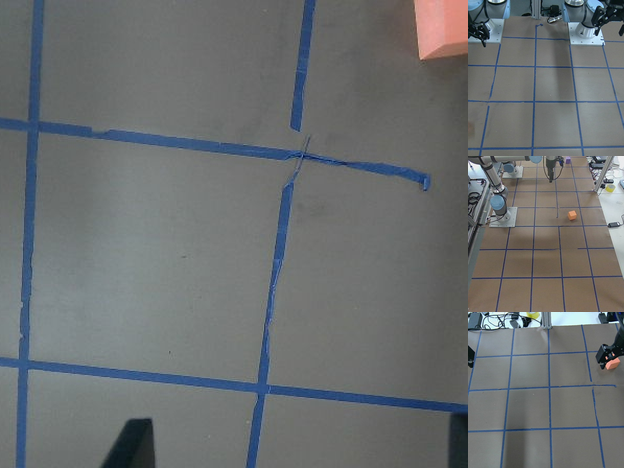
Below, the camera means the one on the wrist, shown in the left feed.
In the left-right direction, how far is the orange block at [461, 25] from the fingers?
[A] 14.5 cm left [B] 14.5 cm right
B
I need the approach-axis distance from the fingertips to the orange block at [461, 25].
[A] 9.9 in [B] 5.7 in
A
